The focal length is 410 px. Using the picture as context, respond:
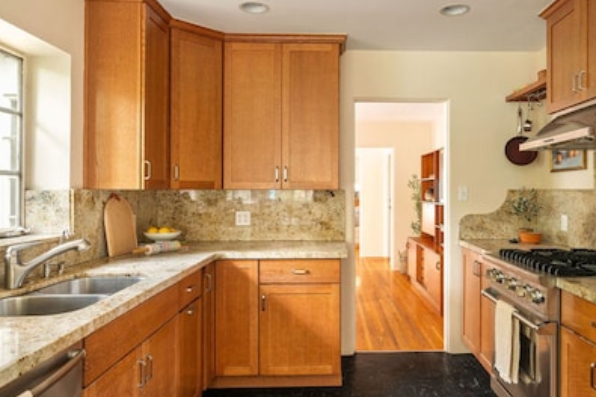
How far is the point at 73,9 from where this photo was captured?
233cm

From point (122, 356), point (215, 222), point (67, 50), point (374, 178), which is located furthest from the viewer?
point (374, 178)

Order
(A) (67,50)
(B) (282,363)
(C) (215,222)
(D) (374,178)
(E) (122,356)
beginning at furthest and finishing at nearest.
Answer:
(D) (374,178) > (C) (215,222) > (B) (282,363) > (A) (67,50) > (E) (122,356)

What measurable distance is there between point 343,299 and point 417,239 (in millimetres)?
2639

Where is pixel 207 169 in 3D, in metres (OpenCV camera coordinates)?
(-0.61, -0.20, 2.93)

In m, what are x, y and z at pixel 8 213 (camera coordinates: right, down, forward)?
(-1.43, 0.07, 2.25)

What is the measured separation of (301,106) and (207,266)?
1.26m

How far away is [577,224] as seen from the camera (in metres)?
2.50

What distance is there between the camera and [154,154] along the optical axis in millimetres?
2622

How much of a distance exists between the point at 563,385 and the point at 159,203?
2.88m

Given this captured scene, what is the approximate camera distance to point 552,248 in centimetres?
254

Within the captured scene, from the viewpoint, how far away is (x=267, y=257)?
267cm

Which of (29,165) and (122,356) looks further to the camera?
(29,165)

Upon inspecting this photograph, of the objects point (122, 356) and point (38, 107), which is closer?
point (122, 356)

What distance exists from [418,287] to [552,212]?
2.55 m

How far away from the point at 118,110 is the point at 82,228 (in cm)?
68

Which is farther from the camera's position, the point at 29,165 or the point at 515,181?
the point at 515,181

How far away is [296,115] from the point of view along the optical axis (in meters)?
2.94

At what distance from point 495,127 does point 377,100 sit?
3.20 ft

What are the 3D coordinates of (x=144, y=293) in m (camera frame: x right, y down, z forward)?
(-0.60, 0.38, 1.73)

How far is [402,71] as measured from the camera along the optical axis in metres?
3.15

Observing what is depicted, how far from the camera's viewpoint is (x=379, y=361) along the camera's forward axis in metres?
3.12

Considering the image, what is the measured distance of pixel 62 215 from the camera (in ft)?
7.60
